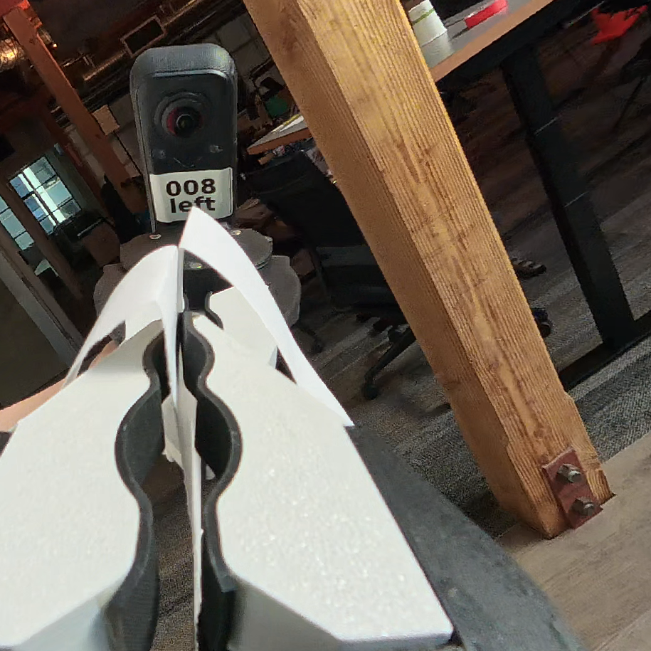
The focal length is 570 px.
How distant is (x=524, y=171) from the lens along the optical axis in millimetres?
3747

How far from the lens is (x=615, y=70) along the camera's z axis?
4.54 meters

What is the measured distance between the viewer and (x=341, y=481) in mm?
87

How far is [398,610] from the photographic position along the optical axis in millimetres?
69

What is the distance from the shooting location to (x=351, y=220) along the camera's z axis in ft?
6.22

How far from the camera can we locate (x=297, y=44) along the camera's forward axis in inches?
41.56

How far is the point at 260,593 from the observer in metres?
0.07

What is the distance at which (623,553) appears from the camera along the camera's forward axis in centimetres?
138.0

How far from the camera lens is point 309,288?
359.7 centimetres
